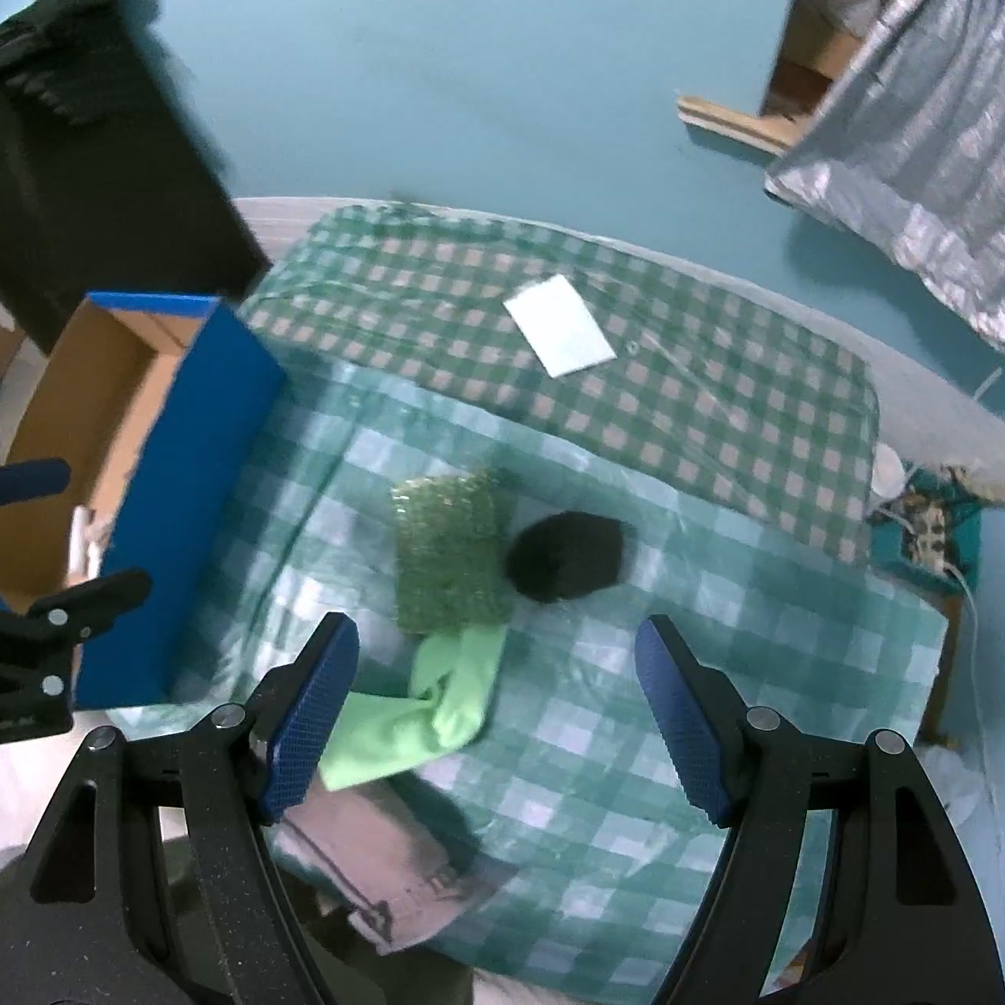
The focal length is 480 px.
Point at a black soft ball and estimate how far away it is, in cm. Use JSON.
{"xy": [566, 557], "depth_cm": 26.4}
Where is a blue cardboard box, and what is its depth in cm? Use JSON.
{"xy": [201, 465], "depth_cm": 30.1}
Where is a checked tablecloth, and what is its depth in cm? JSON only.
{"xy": [595, 735], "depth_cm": 27.9}
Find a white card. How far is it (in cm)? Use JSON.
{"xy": [560, 325], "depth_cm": 73.4}
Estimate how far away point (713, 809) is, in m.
0.064
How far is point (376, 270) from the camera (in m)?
0.830
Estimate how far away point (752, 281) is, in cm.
68.1
